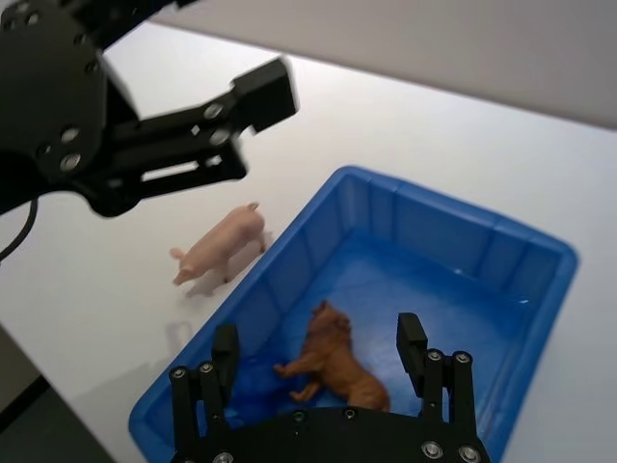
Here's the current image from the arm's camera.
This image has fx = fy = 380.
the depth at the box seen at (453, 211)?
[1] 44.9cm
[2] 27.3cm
[2]
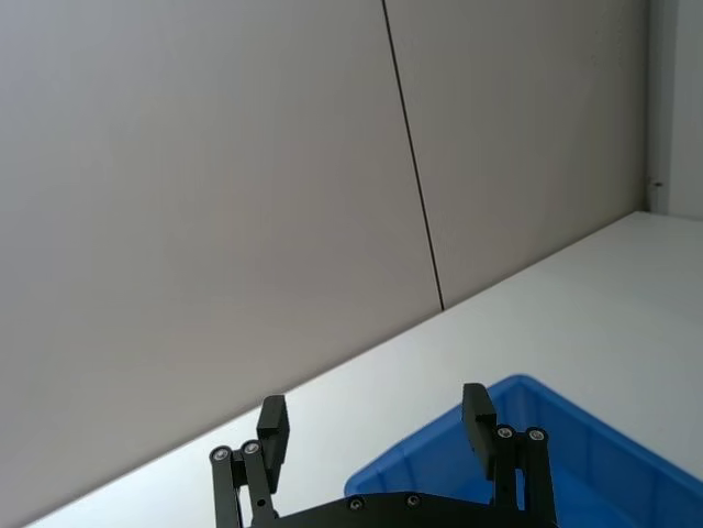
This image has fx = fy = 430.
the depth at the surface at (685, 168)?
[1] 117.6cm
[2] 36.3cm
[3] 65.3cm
[3]
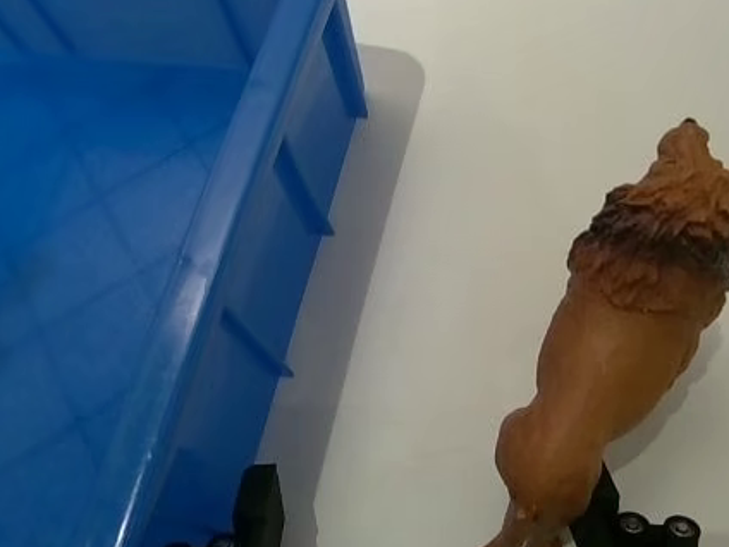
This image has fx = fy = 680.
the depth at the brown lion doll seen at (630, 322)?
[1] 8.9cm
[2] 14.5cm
[2]
